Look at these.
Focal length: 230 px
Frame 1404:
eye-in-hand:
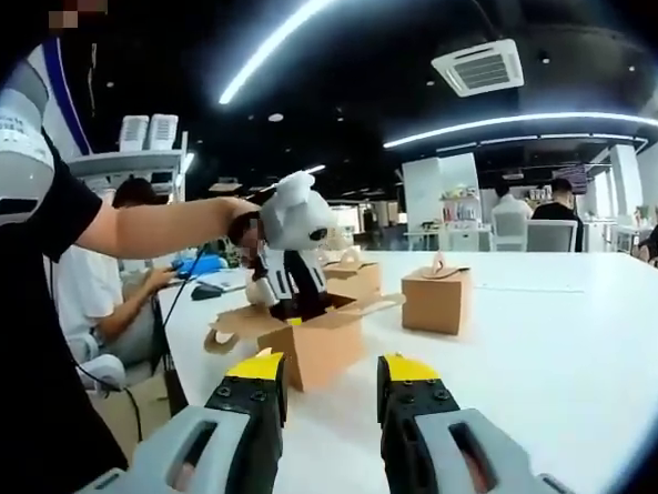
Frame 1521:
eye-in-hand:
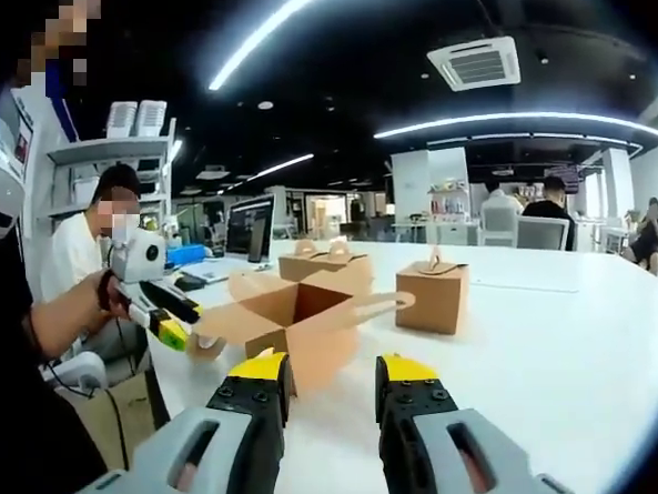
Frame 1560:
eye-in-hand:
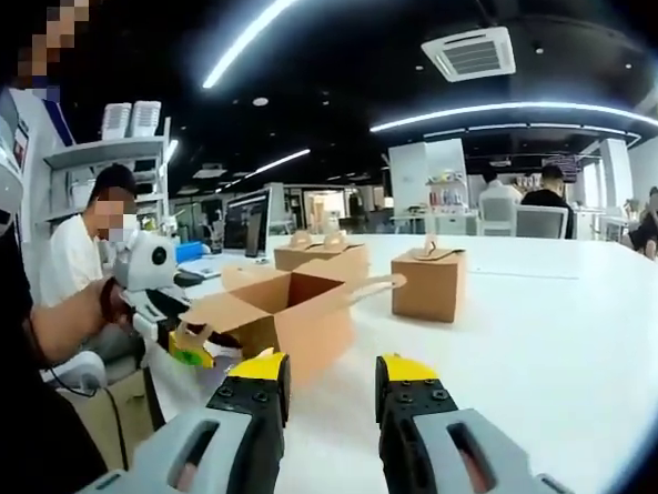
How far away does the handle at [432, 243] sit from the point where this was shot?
1 foot
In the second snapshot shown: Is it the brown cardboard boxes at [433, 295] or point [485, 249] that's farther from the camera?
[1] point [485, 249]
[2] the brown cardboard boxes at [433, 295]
[1] point [485, 249]
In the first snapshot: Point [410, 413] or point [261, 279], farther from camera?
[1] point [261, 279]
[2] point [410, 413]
[1] point [261, 279]
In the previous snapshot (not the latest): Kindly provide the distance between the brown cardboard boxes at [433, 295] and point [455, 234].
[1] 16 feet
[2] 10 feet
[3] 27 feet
[2] 10 feet
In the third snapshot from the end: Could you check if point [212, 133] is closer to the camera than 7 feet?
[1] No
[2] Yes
[1] No
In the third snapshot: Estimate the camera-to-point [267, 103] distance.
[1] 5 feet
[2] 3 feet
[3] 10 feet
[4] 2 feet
[3] 10 feet
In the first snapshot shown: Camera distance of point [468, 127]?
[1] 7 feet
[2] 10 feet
[2] 10 feet
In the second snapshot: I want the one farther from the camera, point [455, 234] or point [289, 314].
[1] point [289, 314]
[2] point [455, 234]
[2] point [455, 234]
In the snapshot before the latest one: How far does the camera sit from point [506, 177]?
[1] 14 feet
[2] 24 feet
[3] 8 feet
[1] 14 feet
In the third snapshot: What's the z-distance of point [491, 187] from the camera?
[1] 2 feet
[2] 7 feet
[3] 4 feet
[2] 7 feet
